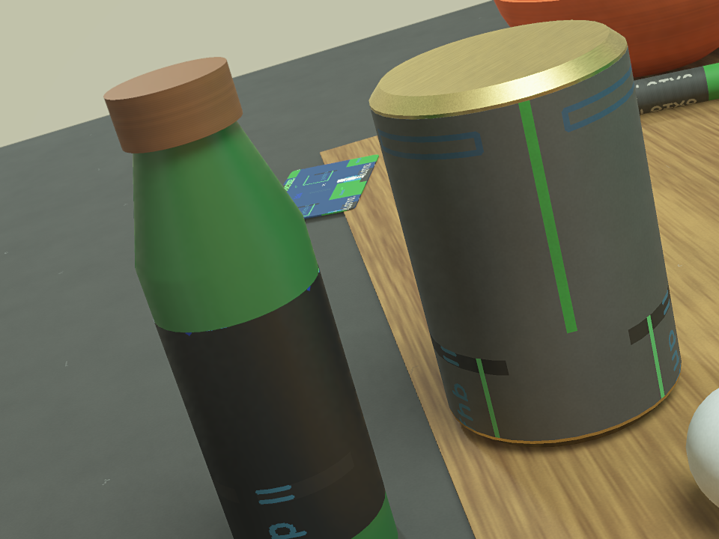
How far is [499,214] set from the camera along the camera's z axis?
0.969ft

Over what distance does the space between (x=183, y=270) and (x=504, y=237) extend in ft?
0.293

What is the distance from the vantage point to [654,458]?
1.014 feet

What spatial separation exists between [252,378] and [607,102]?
4.62 inches

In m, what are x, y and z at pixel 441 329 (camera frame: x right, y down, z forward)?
(0.024, 0.018, 0.328)

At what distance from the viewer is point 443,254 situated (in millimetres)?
310

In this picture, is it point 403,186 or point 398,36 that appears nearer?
point 403,186

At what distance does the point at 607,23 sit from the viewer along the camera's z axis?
0.604 m

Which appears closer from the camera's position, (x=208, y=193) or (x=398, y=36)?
(x=208, y=193)

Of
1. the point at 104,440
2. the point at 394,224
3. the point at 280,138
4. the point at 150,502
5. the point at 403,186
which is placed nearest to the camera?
the point at 403,186

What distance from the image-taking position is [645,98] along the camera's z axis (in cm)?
57.8

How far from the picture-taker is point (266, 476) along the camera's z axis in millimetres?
277

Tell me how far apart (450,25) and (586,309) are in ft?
2.223

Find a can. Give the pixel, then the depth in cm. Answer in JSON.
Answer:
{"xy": [532, 230], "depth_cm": 29.6}

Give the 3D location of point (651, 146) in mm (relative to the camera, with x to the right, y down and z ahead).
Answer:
(141, -60, 540)

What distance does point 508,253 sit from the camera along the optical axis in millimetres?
299

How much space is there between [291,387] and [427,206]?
6.8cm

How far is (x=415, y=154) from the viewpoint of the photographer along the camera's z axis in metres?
0.300
